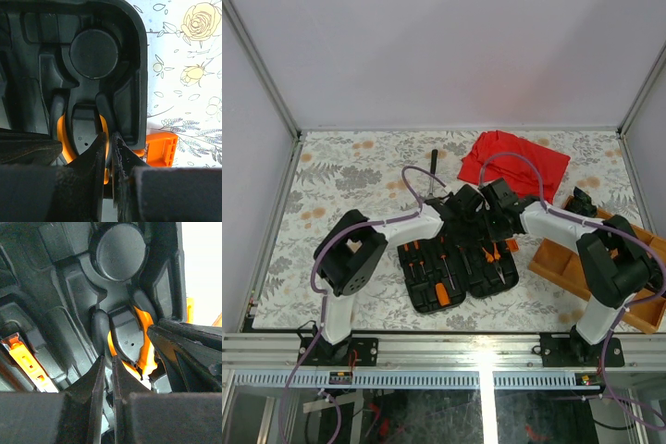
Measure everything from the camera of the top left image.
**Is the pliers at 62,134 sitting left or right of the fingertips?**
Left.

